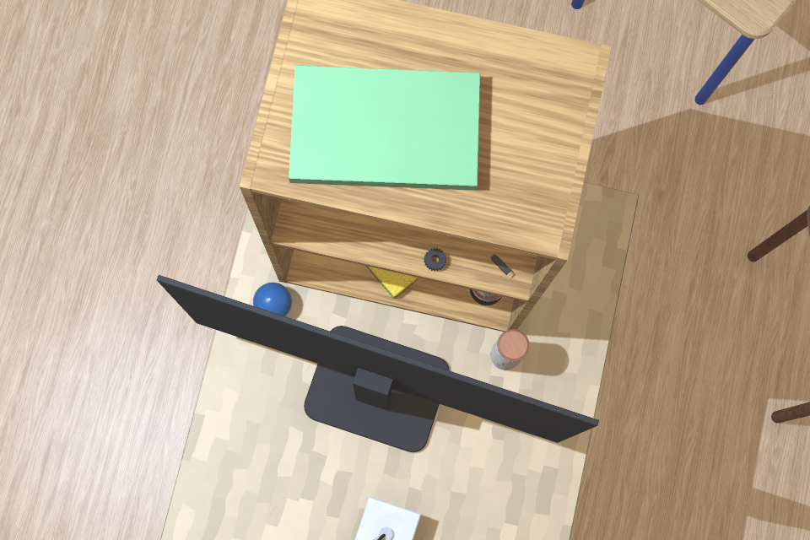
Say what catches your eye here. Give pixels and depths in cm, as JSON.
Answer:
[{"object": "gear", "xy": [433, 264], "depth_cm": 187.2}, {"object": "plug", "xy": [502, 265], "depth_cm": 188.1}]

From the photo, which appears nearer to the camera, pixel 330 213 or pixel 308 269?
pixel 330 213

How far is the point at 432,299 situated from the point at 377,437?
10.08 inches

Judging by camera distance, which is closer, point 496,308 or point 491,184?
point 491,184

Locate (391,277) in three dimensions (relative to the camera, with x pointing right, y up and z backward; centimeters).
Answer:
(-2.4, -1.2, -217.4)

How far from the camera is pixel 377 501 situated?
6.814ft

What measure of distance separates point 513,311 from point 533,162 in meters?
0.584

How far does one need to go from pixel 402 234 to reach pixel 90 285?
1.279 metres

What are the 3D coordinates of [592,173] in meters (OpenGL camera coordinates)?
(0.448, 0.230, -3.019)

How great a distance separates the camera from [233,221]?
2.978 metres

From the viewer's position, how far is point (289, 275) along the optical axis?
2.197 m

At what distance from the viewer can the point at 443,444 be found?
2159 millimetres

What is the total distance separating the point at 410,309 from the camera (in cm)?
219.0

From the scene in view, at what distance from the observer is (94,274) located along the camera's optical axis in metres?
2.947

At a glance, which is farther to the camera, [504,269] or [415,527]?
[415,527]

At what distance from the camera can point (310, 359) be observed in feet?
6.618

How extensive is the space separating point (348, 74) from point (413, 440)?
78.0 centimetres

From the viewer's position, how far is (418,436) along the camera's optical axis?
2.151 m
